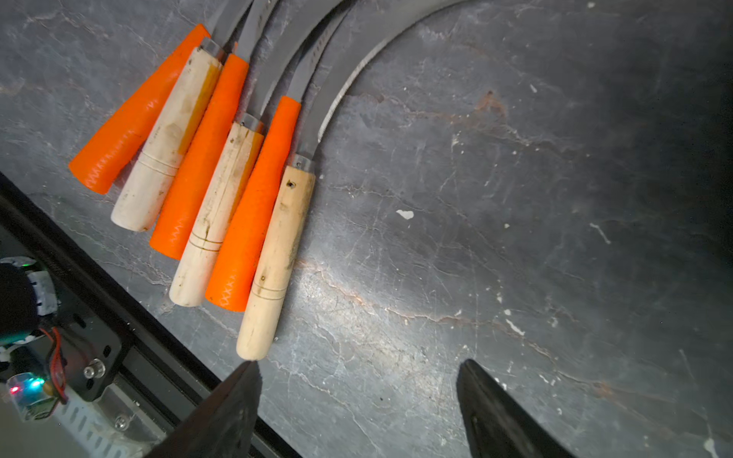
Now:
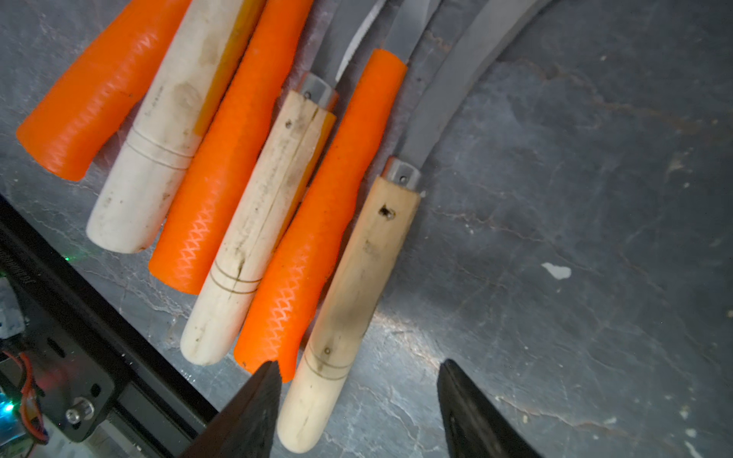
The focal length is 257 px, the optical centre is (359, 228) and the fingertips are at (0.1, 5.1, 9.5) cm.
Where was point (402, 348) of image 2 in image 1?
[321, 283]
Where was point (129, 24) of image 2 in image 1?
[141, 96]
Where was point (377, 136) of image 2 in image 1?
[287, 144]
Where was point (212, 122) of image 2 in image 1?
[189, 146]
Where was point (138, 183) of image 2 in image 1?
[144, 183]
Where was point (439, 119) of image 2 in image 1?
[320, 130]
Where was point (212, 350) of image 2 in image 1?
[190, 292]
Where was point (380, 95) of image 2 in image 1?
[284, 120]
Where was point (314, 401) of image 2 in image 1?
[257, 316]
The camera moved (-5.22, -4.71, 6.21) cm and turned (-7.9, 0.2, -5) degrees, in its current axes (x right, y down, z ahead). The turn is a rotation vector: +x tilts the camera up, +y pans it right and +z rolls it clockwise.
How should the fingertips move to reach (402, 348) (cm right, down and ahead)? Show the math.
Same point in image 1: (321, 283)
Lens distortion: small
Without the rotation = (321, 283) rotated by (7.9, -0.2, 5) degrees = (318, 243)
Parallax in y = 243 − 348 = -105 px
Pixels from centre = 243 − 228 = 15 px
Depth = (focal length × move down − pixels from centre × move ahead) ÷ parallax = (257 × (-4.71) − 15 × 6.21) ÷ (-105) = (-1210.47 − 93.15) ÷ (-105) = -1303.62 ÷ (-105) = 12.4 cm
Right of the camera ≈ 2.1 cm
Down from the camera ≈ 5.4 cm
From the fingertips = (right, down, depth) − fingertips = (2.1, 5.4, 12.4) − (0.1, 5.1, 9.5) = (2.0, 0.3, 2.9) cm
If I closed now, would that point be between the fingertips? no
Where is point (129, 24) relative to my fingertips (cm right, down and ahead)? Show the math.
Same point in image 1: (141, 96)
Lens distortion: small
Without the rotation = (141, 96) rotated by (7.9, -0.2, 5) degrees = (134, 26)
Parallax in x = 134 − 129 = 5 px, too small to triangulate
Depth ≈ 11.0 cm
Right of the camera ≈ -9.9 cm
Down from the camera ≈ -8.2 cm
From the fingertips = (right, down, depth) − fingertips = (-9.9, -8.2, 11.0) − (0.1, 5.1, 9.5) = (-10.0, -13.3, 1.5) cm
If I closed now, would that point be between the fingertips? no
